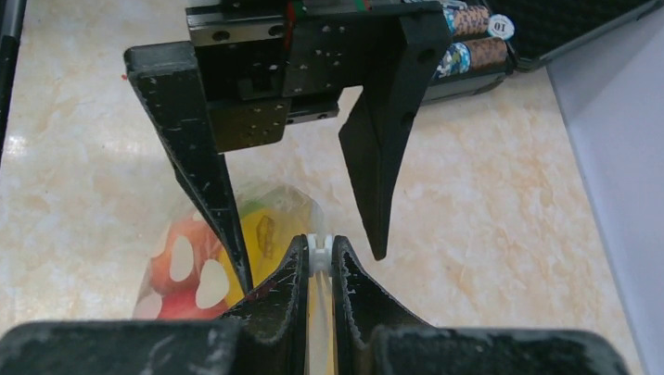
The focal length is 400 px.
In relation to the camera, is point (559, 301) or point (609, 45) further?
point (609, 45)

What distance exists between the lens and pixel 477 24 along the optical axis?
527mm

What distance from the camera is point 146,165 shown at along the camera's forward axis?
39.0cm

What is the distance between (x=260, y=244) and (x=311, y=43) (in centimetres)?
11.3

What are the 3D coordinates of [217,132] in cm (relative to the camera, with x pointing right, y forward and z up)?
(-5.5, 19.5, 2.6)

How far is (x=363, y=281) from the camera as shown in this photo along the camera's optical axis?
0.100m

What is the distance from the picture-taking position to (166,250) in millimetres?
232

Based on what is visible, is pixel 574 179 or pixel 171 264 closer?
pixel 171 264

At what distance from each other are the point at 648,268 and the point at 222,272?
0.582 meters

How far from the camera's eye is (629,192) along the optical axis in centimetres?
55.4

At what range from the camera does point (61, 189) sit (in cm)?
35.7

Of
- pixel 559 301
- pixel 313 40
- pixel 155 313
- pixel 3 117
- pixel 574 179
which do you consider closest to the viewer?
pixel 313 40

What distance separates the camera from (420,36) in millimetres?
147

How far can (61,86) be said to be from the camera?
38.8 centimetres

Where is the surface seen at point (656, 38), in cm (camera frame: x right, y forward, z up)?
(43.0, 52.6, 19.8)

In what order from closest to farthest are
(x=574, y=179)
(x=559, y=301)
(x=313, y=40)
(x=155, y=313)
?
(x=313, y=40) < (x=155, y=313) < (x=559, y=301) < (x=574, y=179)

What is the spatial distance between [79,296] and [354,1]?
331 millimetres

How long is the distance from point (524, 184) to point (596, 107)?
191 millimetres

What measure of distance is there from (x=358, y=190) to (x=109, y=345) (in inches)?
7.35

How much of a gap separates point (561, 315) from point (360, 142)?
0.436m

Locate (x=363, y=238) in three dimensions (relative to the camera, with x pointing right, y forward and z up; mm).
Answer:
(35, 438, -56)

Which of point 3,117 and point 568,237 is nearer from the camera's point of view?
point 3,117

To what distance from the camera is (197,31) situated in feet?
0.442
